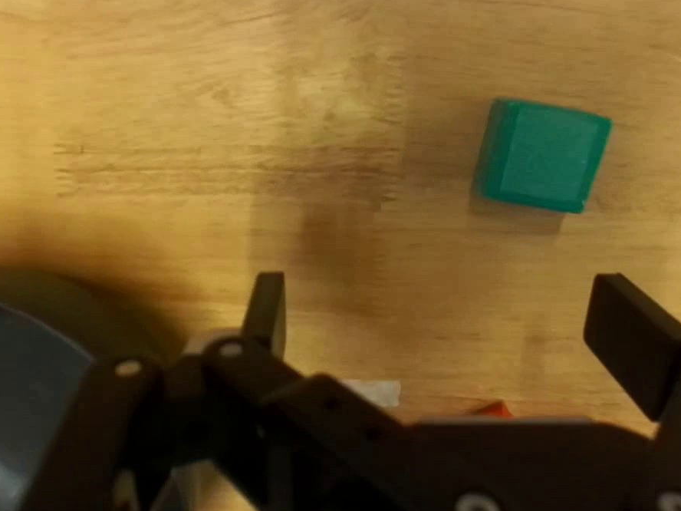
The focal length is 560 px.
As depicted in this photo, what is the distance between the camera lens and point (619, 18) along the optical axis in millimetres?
202

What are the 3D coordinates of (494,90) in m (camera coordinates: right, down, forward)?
(0.058, -0.062, 0.212)

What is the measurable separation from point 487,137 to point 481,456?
147mm

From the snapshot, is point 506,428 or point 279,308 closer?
point 506,428

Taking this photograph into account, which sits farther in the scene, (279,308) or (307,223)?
(307,223)

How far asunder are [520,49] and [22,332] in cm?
24.0

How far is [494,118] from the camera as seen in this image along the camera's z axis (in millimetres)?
204

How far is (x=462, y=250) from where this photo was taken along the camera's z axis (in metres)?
0.23

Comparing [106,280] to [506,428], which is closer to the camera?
[506,428]

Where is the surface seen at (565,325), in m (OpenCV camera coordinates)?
(0.091, 0.029, 0.229)

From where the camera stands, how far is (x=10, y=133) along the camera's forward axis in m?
0.23

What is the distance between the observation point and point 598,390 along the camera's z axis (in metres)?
0.24

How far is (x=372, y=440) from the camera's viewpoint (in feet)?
0.27

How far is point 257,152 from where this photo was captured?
8.80 inches

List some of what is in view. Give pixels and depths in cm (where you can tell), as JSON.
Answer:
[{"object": "worktop", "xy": [175, 150], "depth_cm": 22.6}, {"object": "green block", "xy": [547, 156], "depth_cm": 19.1}, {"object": "red-orange block", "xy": [495, 410]}]

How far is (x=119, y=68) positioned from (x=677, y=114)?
0.21 metres

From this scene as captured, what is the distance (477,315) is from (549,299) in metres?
0.03

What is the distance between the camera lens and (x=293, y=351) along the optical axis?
0.24m
